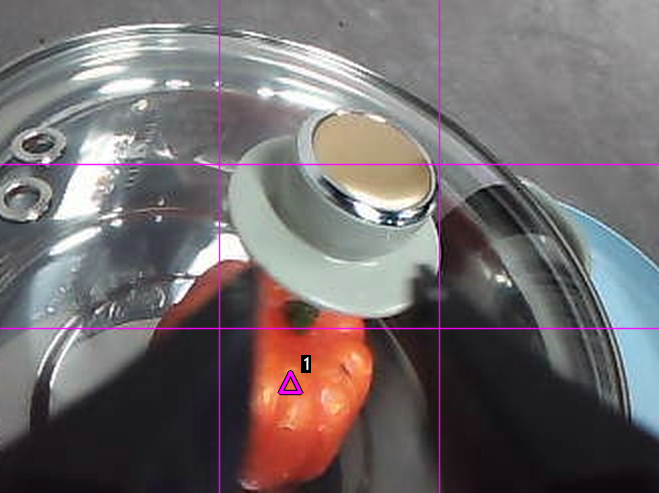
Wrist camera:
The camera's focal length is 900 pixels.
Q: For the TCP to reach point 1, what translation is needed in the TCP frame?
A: Left: 0.016 metres, down: 0.122 metres, forward: 0.142 metres
